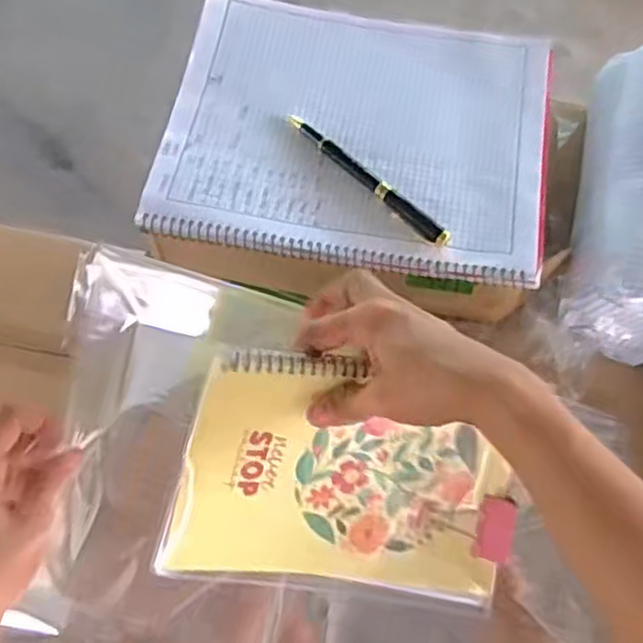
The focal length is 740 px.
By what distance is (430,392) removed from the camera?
37.3cm

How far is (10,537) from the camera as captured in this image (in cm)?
41.6

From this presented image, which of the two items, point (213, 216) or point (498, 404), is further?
point (213, 216)

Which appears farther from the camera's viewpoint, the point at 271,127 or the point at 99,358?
the point at 271,127

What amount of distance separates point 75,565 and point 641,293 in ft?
1.309

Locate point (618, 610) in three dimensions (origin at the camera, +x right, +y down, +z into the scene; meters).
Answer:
(0.134, 0.129, 0.335)

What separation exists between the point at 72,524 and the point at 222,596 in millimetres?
105

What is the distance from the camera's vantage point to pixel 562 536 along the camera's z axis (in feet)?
1.152

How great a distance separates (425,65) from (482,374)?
29.5cm

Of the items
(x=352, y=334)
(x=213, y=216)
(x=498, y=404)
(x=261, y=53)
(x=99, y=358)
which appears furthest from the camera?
(x=261, y=53)

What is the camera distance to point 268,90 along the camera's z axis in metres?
0.556

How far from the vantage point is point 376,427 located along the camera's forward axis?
452mm

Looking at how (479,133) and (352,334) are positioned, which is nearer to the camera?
(352,334)

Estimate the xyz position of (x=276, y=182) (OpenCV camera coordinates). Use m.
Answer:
(-0.032, -0.100, 0.523)

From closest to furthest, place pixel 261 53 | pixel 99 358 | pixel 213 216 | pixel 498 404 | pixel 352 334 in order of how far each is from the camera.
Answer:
pixel 498 404 < pixel 352 334 < pixel 99 358 < pixel 213 216 < pixel 261 53

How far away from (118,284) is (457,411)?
0.216 metres

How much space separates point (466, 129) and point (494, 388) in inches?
9.84

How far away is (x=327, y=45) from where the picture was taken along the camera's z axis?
1.858ft

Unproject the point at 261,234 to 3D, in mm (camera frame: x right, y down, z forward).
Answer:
(-41, -61, 510)

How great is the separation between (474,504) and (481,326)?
0.145m

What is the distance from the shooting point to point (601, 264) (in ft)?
1.630

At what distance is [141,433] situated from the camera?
0.481m

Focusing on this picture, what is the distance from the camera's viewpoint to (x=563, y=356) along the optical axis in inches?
20.22
